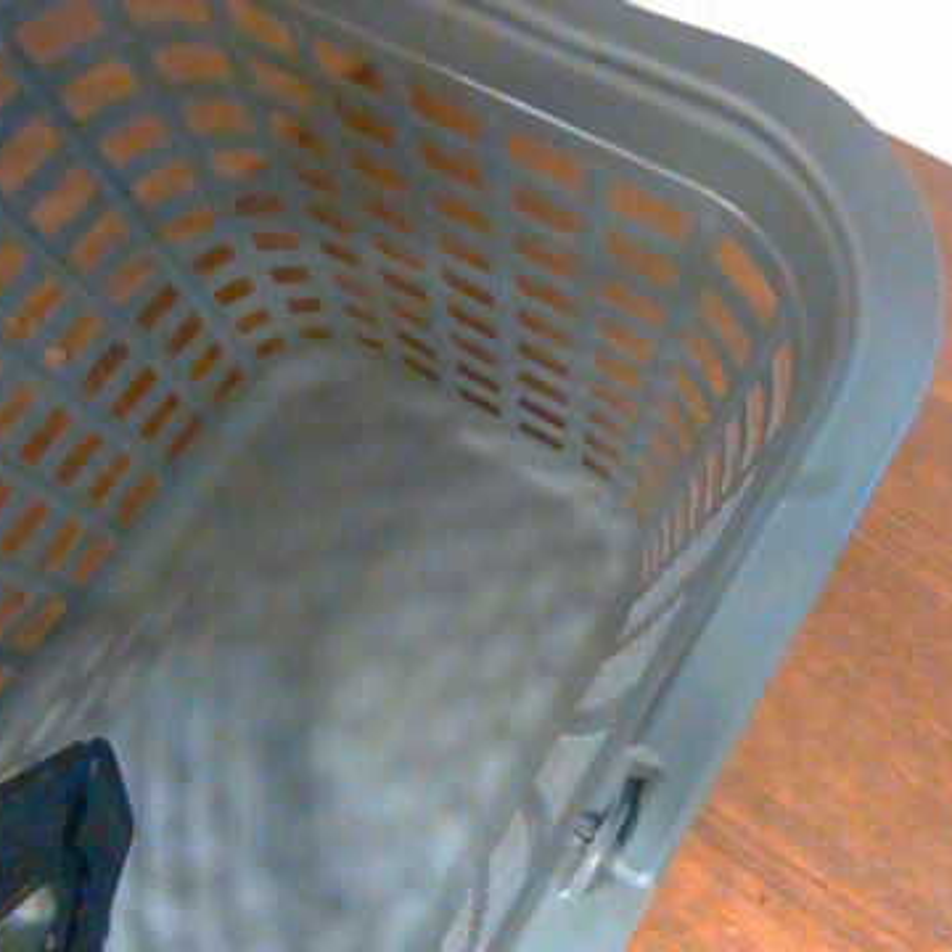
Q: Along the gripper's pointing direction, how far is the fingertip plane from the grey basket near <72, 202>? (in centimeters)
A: about 27.7 centimeters
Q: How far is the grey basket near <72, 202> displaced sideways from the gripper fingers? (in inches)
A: left by 7.5 inches
